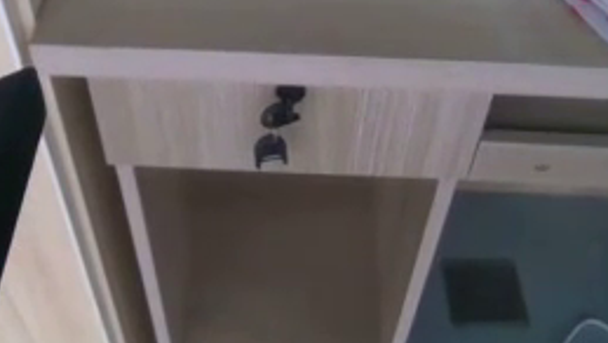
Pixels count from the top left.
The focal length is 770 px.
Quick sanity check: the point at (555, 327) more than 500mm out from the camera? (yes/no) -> yes
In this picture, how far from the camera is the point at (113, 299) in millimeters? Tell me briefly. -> Estimated at 733mm.
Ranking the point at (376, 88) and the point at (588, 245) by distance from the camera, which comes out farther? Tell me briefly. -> That's the point at (588, 245).
